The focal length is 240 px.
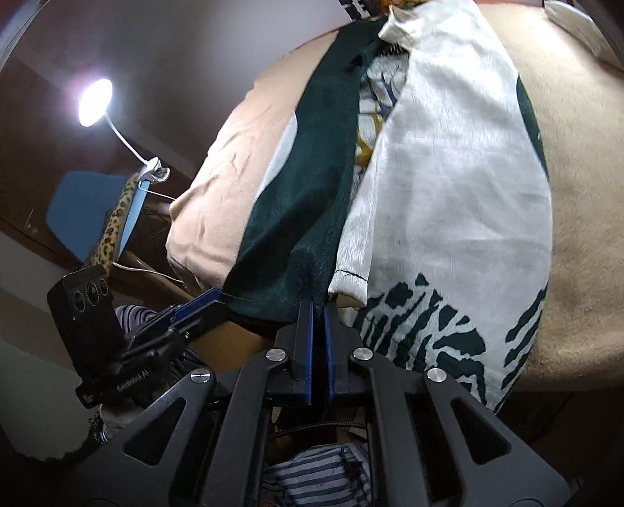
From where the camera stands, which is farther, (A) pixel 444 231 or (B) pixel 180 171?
(B) pixel 180 171

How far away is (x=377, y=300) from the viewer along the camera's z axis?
124 millimetres

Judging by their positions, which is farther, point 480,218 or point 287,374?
point 480,218

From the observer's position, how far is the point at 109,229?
52.6cm

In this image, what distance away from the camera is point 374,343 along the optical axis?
11.9 centimetres

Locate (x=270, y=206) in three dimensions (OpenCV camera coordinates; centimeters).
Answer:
(-3.2, -3.4, 17.7)

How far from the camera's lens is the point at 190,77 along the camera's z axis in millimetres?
672

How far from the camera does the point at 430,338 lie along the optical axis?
0.097m

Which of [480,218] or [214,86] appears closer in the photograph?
[480,218]

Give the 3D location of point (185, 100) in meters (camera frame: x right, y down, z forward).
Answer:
(-0.577, -0.687, 0.807)

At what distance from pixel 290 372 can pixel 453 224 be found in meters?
0.103

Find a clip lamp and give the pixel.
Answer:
(95, 101)

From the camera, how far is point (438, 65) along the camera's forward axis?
5.34 inches

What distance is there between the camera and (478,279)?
9.3cm

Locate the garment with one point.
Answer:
(448,187)

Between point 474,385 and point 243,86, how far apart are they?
976mm

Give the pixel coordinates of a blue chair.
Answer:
[78,207]

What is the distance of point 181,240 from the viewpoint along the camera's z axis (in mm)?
326

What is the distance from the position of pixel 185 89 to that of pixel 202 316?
1.058m

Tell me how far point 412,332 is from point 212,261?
218mm
